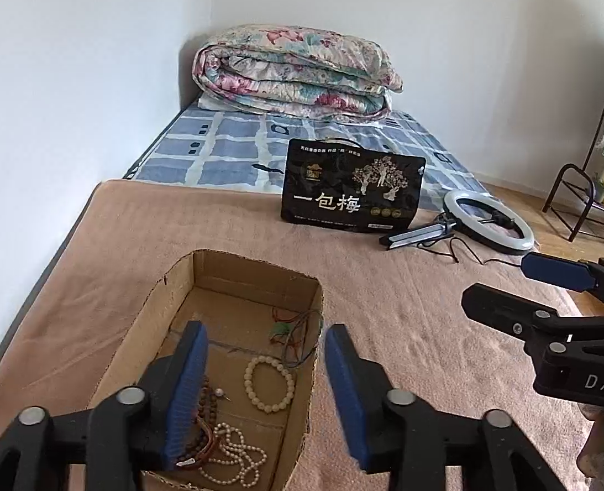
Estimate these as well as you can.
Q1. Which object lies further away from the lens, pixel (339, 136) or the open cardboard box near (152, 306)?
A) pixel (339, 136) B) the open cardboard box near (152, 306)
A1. A

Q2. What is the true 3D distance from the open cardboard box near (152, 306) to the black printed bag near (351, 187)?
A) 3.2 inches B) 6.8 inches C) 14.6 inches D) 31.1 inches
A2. C

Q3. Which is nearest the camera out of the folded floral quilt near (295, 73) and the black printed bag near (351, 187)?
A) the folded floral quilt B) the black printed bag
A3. B

